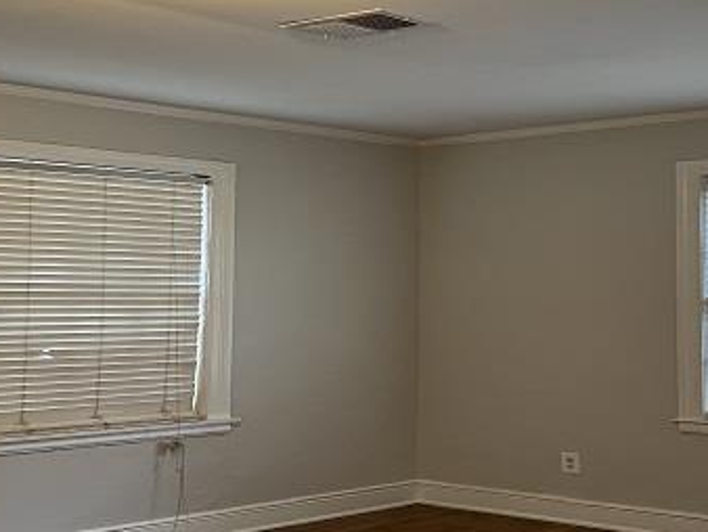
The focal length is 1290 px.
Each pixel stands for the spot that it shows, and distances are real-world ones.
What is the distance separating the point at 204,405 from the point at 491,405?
169cm

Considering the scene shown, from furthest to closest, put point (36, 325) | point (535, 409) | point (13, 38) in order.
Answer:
point (535, 409) > point (36, 325) > point (13, 38)

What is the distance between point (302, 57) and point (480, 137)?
237 centimetres

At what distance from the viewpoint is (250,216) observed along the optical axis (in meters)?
6.81

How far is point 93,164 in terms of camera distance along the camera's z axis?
6.15m

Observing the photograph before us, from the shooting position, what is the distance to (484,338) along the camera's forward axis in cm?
735

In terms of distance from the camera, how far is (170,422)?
6460 millimetres

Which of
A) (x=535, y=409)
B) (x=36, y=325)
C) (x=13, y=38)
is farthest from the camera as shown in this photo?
(x=535, y=409)

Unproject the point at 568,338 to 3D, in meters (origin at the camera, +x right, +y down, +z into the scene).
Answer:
(1.16, 0.39, 6.96)

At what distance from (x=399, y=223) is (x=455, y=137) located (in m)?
0.60

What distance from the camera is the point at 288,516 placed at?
22.8 feet

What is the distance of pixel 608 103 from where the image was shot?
6.20 m

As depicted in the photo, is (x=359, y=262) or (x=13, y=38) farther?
(x=359, y=262)

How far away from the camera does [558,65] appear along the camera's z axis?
5.25 meters

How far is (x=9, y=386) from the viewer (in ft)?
19.4

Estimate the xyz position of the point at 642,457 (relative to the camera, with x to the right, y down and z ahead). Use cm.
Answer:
(149, 99, 662)

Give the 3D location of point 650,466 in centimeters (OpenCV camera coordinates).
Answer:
(153, 103, 659)

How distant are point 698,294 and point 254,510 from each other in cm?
254

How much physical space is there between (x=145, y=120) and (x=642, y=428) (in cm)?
295

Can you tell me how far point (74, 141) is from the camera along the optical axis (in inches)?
240

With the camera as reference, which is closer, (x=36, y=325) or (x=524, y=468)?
(x=36, y=325)

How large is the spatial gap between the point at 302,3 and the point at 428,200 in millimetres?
3464
